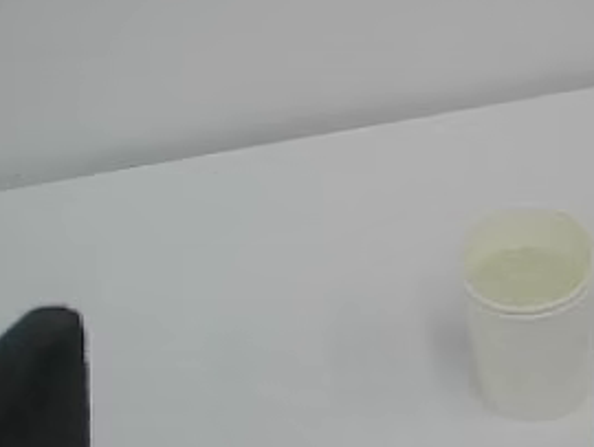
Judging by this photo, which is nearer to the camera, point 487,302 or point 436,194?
point 487,302

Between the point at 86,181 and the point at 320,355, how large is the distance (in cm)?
26.2

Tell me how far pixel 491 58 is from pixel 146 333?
1.029 feet

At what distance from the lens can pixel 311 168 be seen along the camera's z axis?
2.440 ft

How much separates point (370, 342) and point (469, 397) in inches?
2.65

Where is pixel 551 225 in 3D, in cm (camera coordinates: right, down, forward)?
(12.8, 0.1, 54.4)

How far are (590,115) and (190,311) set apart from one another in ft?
1.002

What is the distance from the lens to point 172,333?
63.5 centimetres

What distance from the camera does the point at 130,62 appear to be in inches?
28.87

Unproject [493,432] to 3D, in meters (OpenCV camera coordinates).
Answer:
(0.096, 0.100, 0.539)

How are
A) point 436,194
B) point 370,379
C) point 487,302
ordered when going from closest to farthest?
point 487,302 < point 370,379 < point 436,194

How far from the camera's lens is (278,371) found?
597 mm

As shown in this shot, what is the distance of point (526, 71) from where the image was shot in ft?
2.531

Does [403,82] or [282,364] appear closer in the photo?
[282,364]

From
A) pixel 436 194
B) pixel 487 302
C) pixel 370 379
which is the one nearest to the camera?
pixel 487 302

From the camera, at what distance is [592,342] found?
1.875 ft

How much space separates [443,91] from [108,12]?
24.5cm

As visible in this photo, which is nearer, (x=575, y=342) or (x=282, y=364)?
(x=575, y=342)

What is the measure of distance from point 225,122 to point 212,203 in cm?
7.4

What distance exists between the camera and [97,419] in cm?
59.3

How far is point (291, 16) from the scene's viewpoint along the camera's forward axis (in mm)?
723

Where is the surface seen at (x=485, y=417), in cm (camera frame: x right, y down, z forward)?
(9.3, 9.5, 54.7)

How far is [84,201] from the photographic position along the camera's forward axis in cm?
75.9
